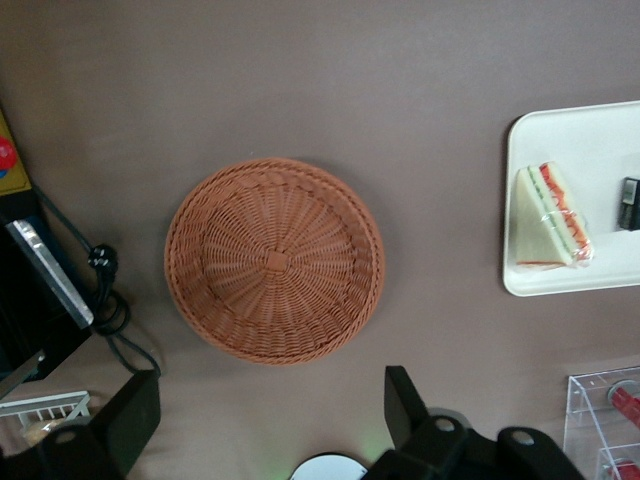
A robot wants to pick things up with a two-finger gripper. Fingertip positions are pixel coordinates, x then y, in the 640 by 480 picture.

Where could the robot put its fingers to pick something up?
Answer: [[98, 240], [106, 280]]

